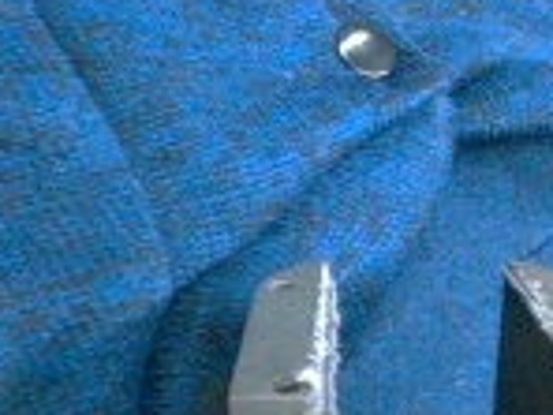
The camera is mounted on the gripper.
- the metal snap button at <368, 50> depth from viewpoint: 17.4 centimetres
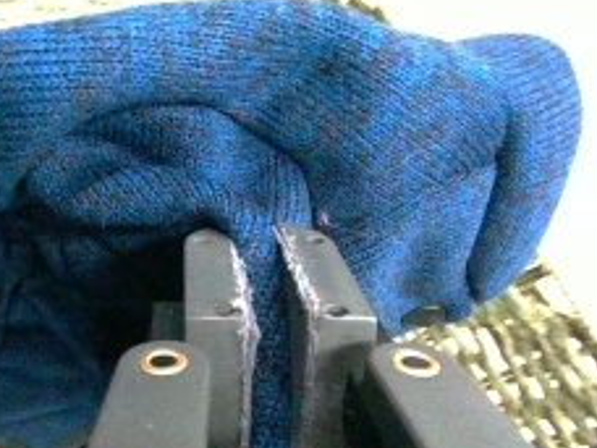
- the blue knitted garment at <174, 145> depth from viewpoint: 10.2 centimetres
